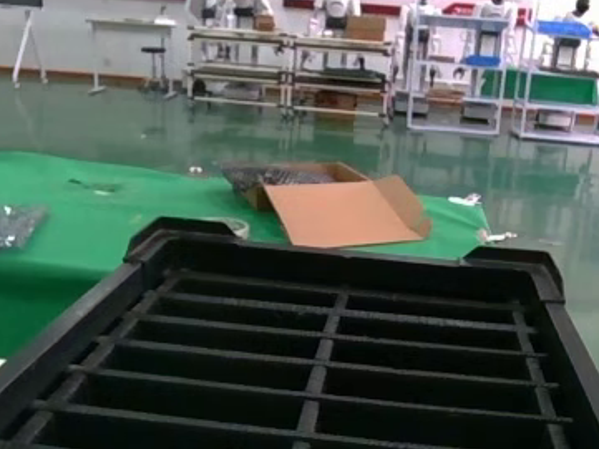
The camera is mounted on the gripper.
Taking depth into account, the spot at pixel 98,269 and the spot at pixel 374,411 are 65.5 cm apart.
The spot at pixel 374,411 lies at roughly 37.3 cm from the camera.
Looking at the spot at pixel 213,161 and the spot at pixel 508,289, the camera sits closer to the spot at pixel 508,289.
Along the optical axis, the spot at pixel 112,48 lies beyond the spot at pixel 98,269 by 627.8 cm.
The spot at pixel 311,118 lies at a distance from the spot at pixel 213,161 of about 191.0 cm.
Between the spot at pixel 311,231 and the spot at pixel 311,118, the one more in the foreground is the spot at pixel 311,231.
